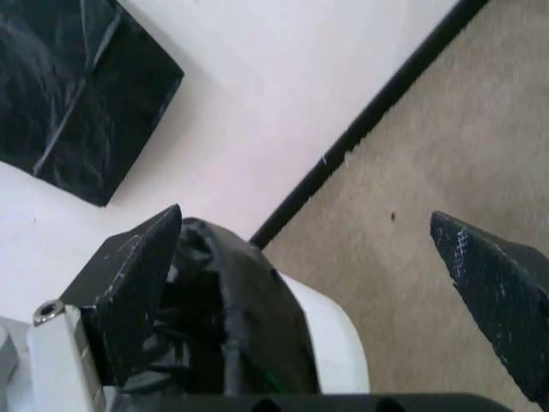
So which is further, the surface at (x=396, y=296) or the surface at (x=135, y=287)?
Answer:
surface at (x=396, y=296)
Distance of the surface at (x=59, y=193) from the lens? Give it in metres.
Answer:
0.581
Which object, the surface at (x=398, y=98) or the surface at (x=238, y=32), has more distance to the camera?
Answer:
surface at (x=398, y=98)
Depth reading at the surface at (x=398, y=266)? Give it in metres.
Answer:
0.546
